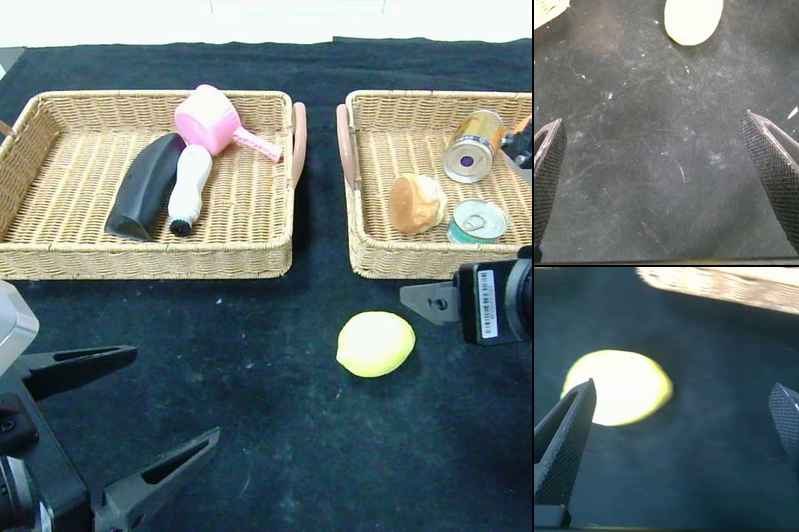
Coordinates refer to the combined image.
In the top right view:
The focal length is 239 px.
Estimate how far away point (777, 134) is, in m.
0.099
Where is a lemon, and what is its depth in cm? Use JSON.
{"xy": [693, 18], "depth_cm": 27.3}
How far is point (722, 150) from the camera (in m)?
0.271
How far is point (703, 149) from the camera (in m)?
0.267
